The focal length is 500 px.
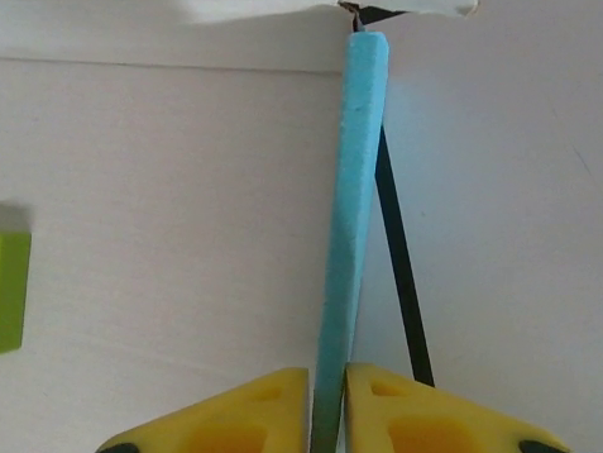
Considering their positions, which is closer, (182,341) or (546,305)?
(546,305)

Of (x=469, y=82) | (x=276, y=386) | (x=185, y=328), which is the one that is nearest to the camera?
(x=276, y=386)

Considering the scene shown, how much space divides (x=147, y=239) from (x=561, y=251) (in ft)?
0.315

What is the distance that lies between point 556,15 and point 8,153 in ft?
0.473

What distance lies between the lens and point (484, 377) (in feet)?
0.337

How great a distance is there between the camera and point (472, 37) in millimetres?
104

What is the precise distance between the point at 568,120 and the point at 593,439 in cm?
6.3

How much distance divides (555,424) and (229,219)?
8.2 cm

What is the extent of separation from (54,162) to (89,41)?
0.112 feet

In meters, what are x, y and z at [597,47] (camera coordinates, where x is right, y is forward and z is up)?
(0.059, 0.096, 0.036)

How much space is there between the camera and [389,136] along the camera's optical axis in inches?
4.29

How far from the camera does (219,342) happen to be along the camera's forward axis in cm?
12.2

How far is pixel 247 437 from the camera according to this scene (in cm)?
7.1

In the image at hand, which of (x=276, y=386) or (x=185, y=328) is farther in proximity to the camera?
(x=185, y=328)

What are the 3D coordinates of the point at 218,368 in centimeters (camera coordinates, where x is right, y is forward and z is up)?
(-2.0, 12.2, -3.4)

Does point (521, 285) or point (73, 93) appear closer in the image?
point (521, 285)

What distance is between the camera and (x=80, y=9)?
0.135 m

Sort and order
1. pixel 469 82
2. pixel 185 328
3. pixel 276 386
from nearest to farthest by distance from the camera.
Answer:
pixel 276 386 → pixel 469 82 → pixel 185 328

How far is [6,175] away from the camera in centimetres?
14.2

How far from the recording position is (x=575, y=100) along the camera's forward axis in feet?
0.320

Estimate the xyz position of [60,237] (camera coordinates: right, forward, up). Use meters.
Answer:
(-0.065, 0.136, -0.003)

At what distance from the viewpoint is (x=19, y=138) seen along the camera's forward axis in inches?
5.55

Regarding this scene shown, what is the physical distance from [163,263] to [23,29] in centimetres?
8.0
